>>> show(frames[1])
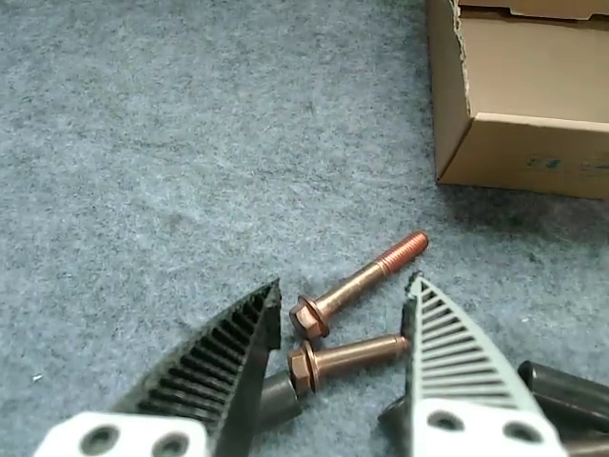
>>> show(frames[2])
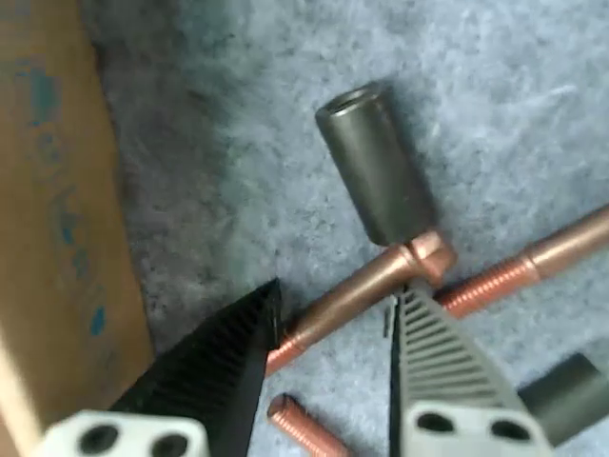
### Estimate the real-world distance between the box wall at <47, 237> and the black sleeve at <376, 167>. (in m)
It's about 0.064 m.

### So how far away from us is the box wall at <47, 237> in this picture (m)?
0.074 m.

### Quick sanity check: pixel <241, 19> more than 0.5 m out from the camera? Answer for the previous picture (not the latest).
nope

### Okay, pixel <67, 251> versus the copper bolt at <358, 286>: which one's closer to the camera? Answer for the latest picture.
Pixel <67, 251> is nearer the lens.

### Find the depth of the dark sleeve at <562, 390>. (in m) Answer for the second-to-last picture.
That's 0.165 m.

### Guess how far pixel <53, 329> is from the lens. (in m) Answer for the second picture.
Close to 0.074 m.

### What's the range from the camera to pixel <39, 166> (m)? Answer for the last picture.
Depth: 0.073 m.

